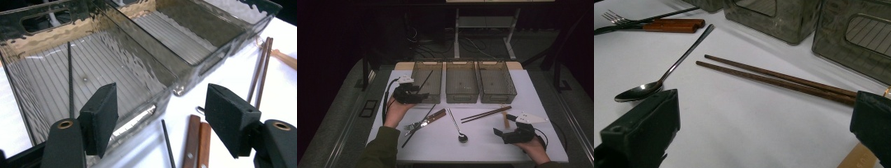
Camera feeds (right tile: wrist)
### Give me the range from the camera to the brown chopsticks near (778, 79). Roughly is fine.
0.20 m

### between point (677, 118) and point (786, 134) which is further from camera
point (786, 134)

### Looking at this photo, what's the depth of point (744, 135)? Roughly is fine.
0.16 m

### At what distance from the camera does point (822, 136) appear? Roughly is fine.
0.15 m

### Looking at this photo, what's the depth of point (737, 46)? Roughly is fine.
0.25 m

### what is the distance from camera to point (731, 1) minus the distance to point (804, 106)
Roughly is fine.
0.11 m

